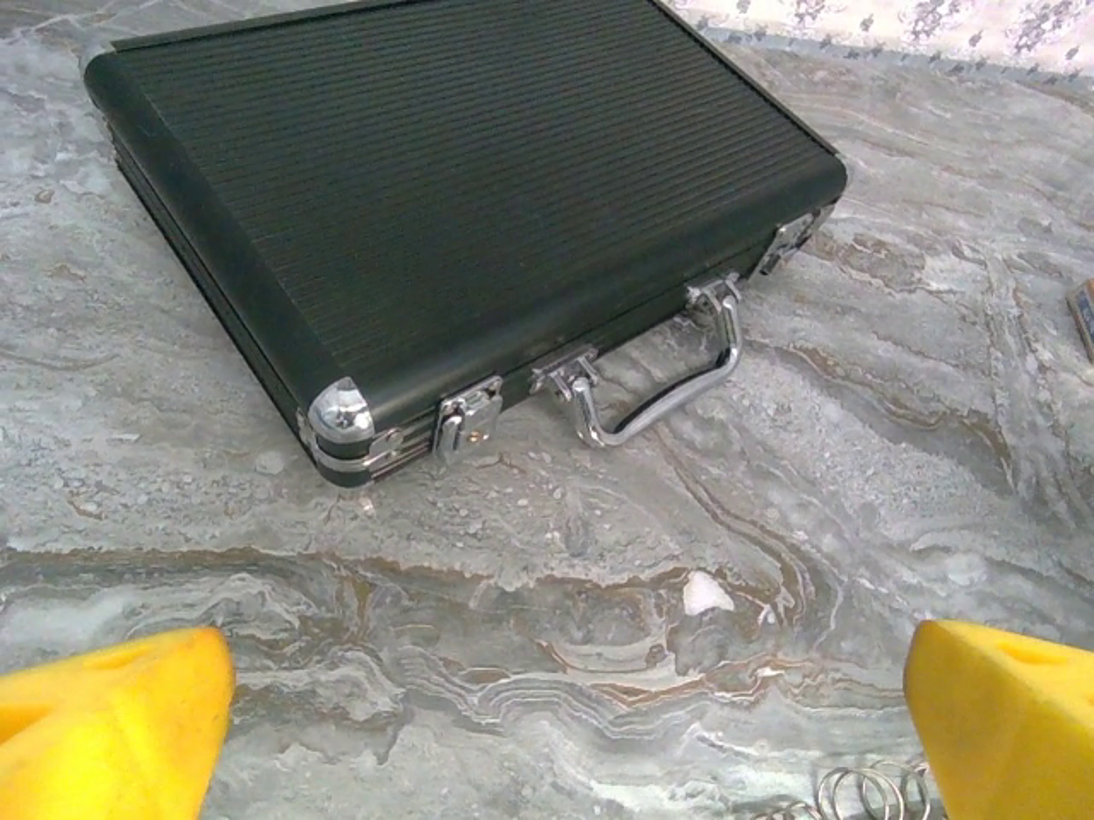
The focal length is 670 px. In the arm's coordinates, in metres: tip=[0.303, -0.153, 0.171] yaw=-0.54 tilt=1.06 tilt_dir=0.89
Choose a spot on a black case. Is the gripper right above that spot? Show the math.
Black case: pixel (447, 190)
Spot straight below the gripper: (449, 777)
Gap right in the image ≈ -0.028 m
Gap up in the image ≈ 0.198 m
Image right, in the arm's axes = (cos(yaw), sin(yaw)) = (cos(-0.54), sin(-0.54)) = (0.858, -0.514)
Image up, in the arm's axes = (-sin(yaw), cos(yaw)) = (0.514, 0.858)
Move = gap right * image right + gap up * image up = -0.028 * (0.858, -0.514) + 0.198 * (0.514, 0.858) = (0.078, 0.184) m
New position = tip + move = (0.303, -0.153) + (0.078, 0.184) = (0.381, 0.031) m
Length of the move = sqrt(0.078^2 + 0.184^2) = 0.200 m
Lined up (within 0.02 m)? 0.200 >= 0.02, so no
